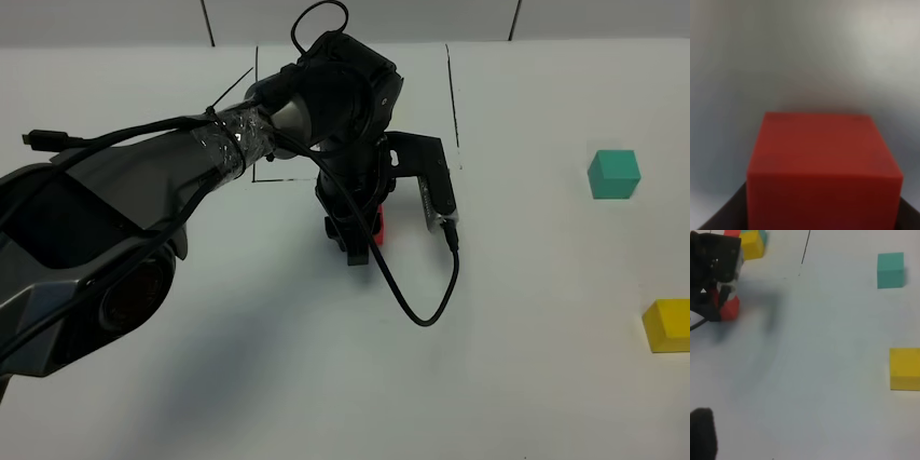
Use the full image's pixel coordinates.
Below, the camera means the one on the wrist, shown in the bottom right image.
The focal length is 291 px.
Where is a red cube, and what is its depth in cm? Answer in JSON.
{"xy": [729, 307], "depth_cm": 45.8}
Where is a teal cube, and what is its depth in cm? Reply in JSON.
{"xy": [890, 270], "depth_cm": 43.4}
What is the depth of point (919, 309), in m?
0.43
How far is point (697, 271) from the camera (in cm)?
36.4
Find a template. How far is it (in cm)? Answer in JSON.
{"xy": [751, 244], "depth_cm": 54.1}
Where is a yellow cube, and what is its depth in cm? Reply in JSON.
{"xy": [907, 369], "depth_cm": 33.5}
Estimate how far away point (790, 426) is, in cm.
35.2
